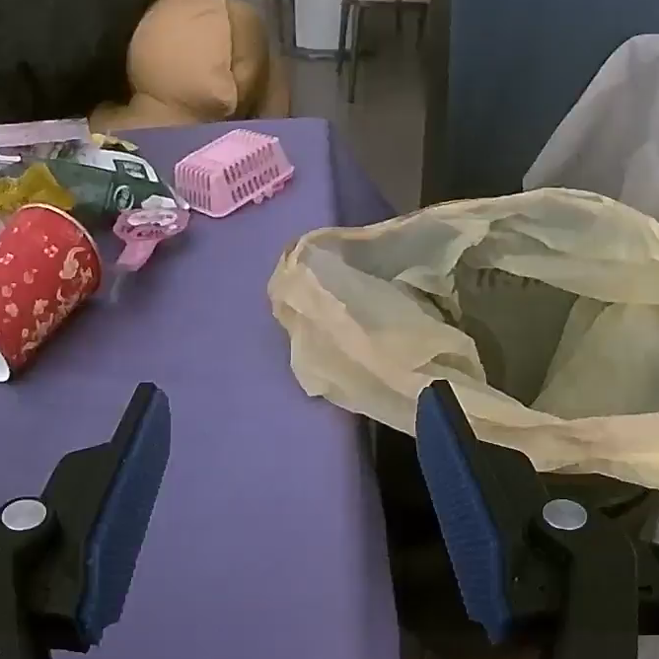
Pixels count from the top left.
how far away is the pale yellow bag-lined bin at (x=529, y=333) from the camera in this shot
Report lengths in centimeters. 40.5 centimeters
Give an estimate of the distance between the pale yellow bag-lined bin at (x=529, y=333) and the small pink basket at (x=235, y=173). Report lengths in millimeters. 238 millimeters
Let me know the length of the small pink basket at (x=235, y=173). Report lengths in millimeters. 87 millimeters
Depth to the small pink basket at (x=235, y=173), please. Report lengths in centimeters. 43.1 centimeters
